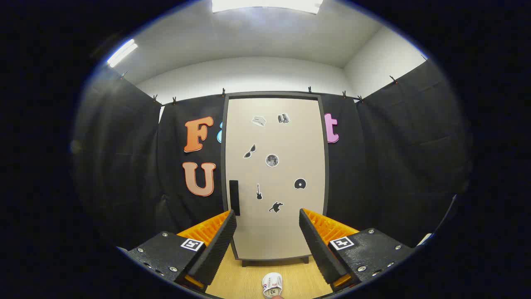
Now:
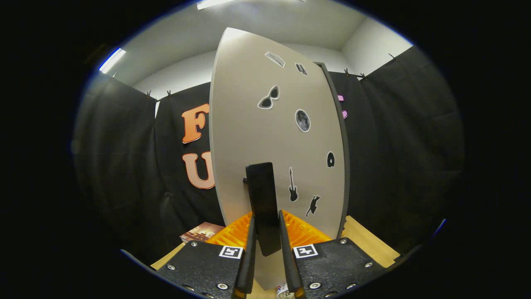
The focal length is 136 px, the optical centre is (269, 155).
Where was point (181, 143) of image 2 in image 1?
[183, 151]
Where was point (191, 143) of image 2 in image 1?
[192, 153]
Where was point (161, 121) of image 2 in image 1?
[164, 127]
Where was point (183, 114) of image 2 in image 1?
[186, 124]
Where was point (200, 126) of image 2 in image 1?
[202, 138]
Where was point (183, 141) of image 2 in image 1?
[184, 150]
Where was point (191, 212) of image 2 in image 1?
[185, 216]
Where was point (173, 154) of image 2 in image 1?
[174, 161]
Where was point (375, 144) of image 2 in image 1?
[357, 165]
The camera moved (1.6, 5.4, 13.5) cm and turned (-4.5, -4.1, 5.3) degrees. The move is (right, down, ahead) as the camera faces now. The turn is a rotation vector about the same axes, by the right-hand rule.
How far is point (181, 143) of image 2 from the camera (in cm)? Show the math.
Match in image 1: (183, 151)
Lens distortion: too large to triangulate
Estimated depth ≈ 86.4 cm
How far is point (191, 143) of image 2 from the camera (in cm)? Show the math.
Match in image 1: (192, 153)
Lens distortion: too large to triangulate
Estimated depth ≈ 85.7 cm
